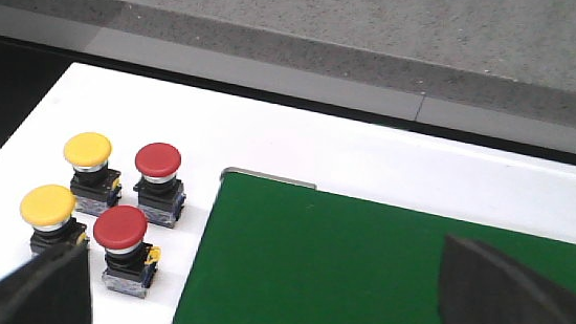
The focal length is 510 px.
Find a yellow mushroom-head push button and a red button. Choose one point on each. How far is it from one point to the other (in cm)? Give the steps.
Yellow mushroom-head push button: pixel (94, 184), depth ≈ 44.0 cm
Red button: pixel (120, 227), depth ≈ 37.1 cm
Gap across the image ≈ 5.0 cm
Depth gap = 44.0 − 37.1 = 6.9 cm
Straight-line distance = √(gap across the image² + depth gap²) = √(5.0² + 6.9²) = 8.5 cm
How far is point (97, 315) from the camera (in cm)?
40.1
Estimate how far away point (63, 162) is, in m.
0.509
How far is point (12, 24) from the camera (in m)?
0.618
